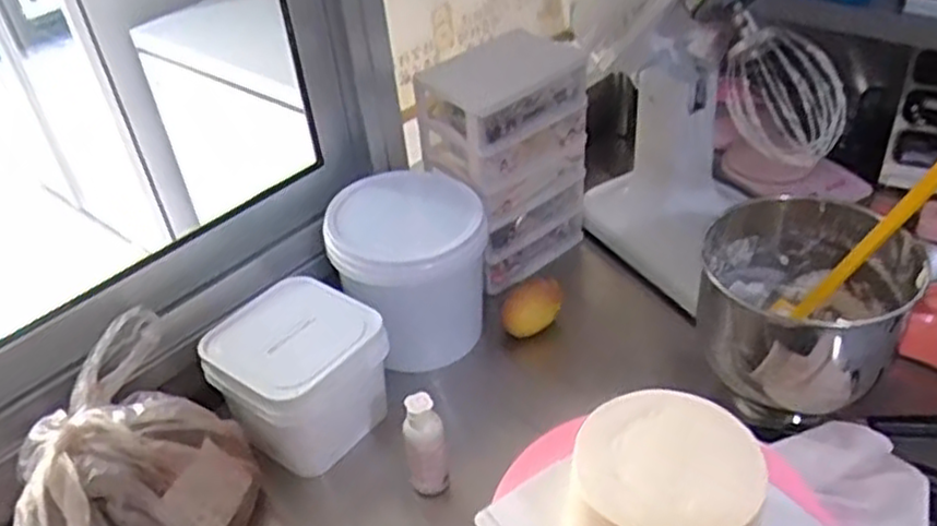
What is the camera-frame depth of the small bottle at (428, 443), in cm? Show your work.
Edge pixels: (417, 391), (434, 496)
True size across the line of sight ~ 11.4 cm
Size in the image = sqrt((434 - 417)**2 + (496 - 391)**2) = 106 px
Focal length ~ 800 px
Distance from the camera = focal length * true size / size in the image = 800 * 11.4 / 106 = 86.0 cm
